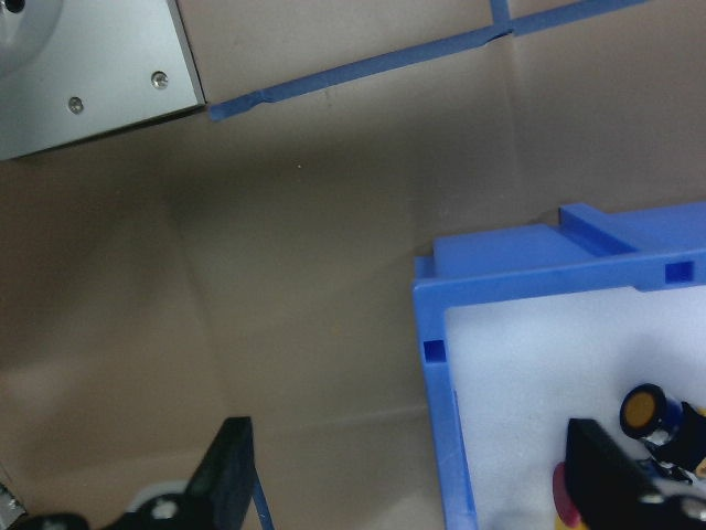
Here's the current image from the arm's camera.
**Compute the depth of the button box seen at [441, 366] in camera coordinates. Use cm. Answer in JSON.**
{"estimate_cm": 21.3}

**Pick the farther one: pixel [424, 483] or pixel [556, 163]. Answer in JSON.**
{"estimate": "pixel [424, 483]"}

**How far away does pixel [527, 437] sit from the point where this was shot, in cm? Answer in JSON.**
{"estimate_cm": 34.3}

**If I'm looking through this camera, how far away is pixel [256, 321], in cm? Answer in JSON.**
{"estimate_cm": 36.8}

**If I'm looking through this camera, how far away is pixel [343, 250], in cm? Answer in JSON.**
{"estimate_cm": 34.9}

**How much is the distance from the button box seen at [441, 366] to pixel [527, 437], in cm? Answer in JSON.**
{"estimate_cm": 16.9}

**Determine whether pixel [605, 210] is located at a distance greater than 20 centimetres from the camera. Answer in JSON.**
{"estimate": true}

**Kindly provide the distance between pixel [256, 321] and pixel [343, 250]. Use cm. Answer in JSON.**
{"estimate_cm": 8.4}

